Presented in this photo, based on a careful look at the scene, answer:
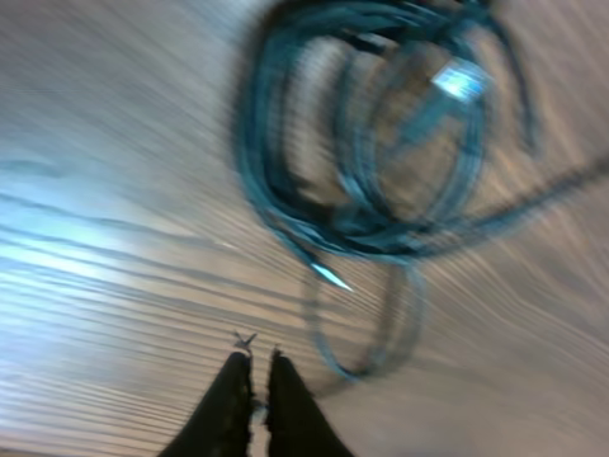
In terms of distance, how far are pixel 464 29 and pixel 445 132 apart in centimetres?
4.8

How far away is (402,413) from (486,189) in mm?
212

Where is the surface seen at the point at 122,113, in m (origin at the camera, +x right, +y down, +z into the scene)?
(-0.075, -0.047, 0.162)

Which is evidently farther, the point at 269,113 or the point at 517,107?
the point at 517,107

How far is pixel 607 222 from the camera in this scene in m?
0.302

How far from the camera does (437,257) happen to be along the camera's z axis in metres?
0.268

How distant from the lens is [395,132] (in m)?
0.209

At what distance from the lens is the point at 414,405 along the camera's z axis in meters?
0.359

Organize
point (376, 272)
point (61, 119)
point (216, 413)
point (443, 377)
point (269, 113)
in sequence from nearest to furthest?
1. point (216, 413)
2. point (61, 119)
3. point (269, 113)
4. point (376, 272)
5. point (443, 377)

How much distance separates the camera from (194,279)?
0.716 feet

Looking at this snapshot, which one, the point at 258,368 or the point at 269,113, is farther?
the point at 258,368

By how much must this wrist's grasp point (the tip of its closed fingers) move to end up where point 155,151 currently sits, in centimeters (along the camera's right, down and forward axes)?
(-5.5, -6.7, 8.0)

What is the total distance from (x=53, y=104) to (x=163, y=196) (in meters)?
0.058

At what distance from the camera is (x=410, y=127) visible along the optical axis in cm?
21.1

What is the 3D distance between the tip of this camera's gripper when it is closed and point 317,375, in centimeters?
21.4

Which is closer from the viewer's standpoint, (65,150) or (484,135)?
(65,150)

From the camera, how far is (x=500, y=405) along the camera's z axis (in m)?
0.407

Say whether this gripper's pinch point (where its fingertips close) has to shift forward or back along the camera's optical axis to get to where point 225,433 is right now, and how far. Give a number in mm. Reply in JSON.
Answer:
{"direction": "back", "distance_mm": 35}

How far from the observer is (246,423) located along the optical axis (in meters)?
0.081

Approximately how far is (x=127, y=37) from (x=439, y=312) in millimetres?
257

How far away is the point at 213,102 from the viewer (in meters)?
0.172

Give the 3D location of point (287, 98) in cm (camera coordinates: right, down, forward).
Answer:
(-0.8, -5.7, 18.2)

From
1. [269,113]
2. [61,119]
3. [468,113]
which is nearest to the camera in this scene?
[61,119]

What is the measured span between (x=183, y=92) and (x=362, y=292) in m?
0.162

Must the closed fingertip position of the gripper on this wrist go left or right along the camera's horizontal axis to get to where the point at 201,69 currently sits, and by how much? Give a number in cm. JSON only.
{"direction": "left", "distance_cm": 3.2}

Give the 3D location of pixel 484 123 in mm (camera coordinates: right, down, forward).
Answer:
(93, -55, 224)

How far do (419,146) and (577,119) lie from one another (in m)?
0.098
